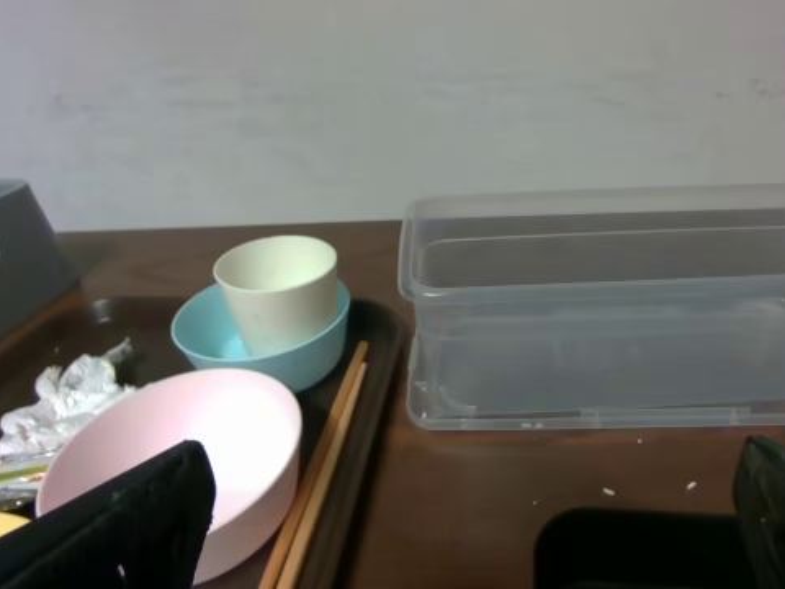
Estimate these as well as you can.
If the camera pans steadily, which direction, left or right, keeps the light blue bowl at 203,332 in view the longest?
Left.
Suppose I mirror this picture across its horizontal axis. Would the light blue bowl at 203,332 then appear on the left or right?
Left.
